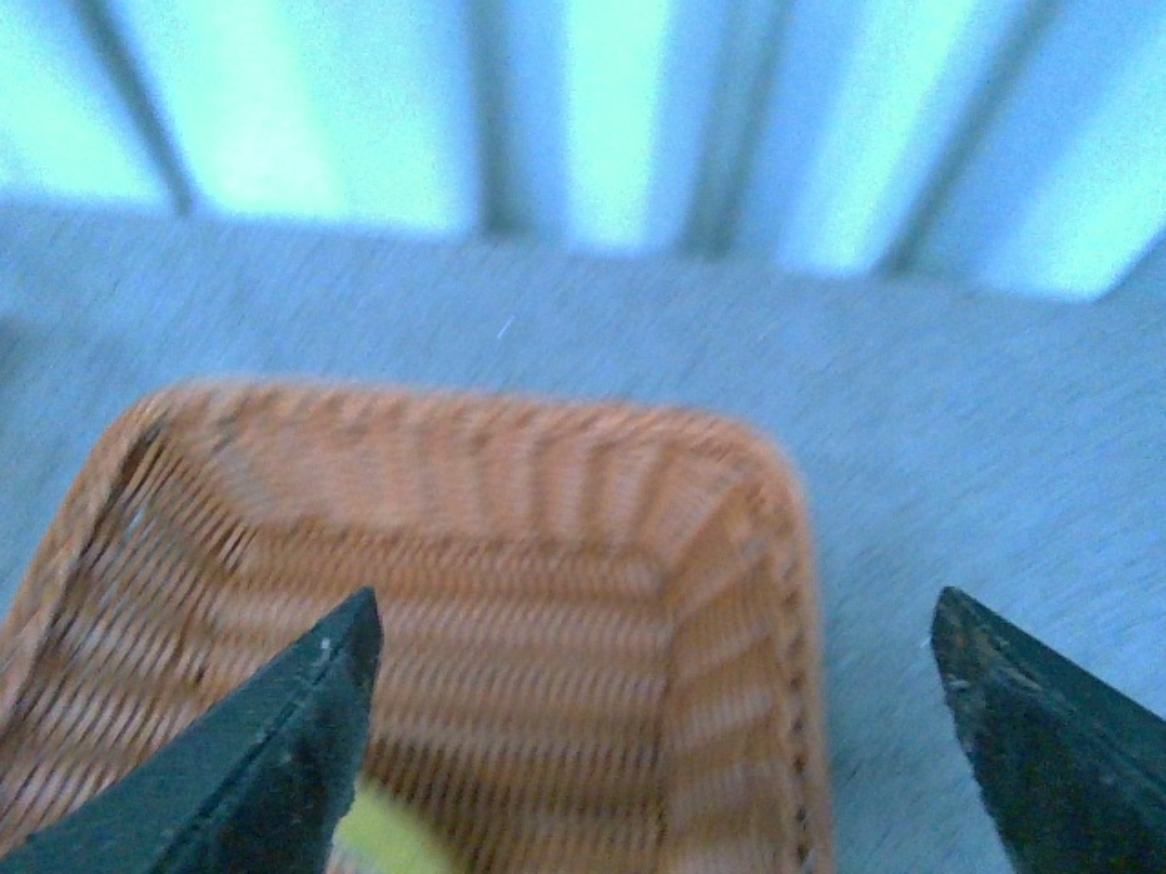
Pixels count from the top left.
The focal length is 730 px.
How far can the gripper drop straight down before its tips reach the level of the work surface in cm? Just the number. 18.3
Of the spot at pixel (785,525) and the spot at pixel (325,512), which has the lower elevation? spot at pixel (325,512)
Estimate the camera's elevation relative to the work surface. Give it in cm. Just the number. 27.9
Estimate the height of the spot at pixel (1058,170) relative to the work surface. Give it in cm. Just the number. 6.6
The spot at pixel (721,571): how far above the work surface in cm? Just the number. 4.3
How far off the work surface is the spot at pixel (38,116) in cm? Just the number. 6.0
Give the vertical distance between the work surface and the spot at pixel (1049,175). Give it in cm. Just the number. 6.2
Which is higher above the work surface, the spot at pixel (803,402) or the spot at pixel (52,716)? spot at pixel (52,716)
